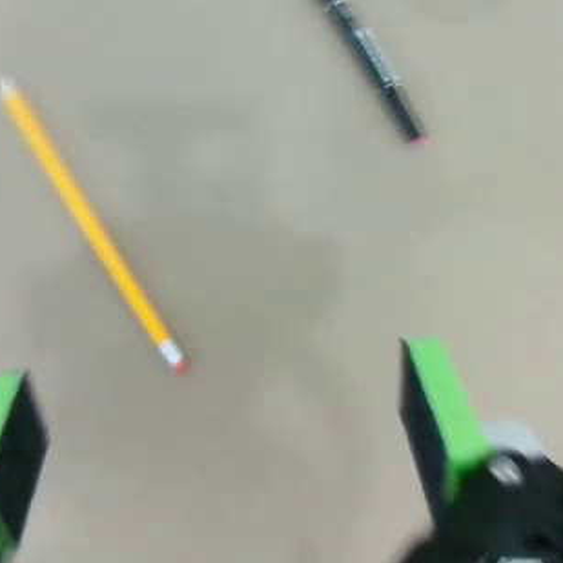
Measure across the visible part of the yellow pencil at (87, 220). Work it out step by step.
True size ≈ 18.7 cm
Edges: (0, 79), (180, 372)
Size in pixels = √((180 - 0)² + (372 - 79)²) = 344 px
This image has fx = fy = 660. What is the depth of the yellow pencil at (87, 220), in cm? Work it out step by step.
Depth = focal length × true size / size in pixels = 660 × 18.7 / 344 = 35.9 cm
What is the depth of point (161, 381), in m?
0.35
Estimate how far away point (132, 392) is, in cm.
34.9
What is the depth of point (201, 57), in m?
0.35
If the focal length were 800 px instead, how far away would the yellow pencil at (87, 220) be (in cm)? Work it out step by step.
Depth = focal length × true size / size in pixels = 800 × 18.7 / 344 = 43.5 cm
